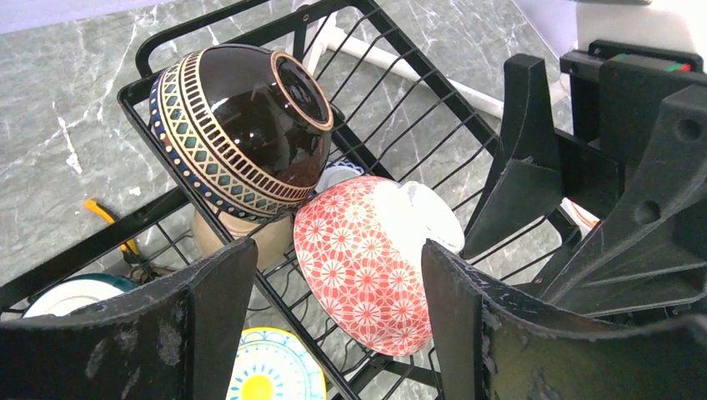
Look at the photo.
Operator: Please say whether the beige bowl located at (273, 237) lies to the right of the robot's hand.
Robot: No.
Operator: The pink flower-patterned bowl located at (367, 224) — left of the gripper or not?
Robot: No.
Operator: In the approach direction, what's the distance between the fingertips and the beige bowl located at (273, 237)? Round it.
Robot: 13 cm.
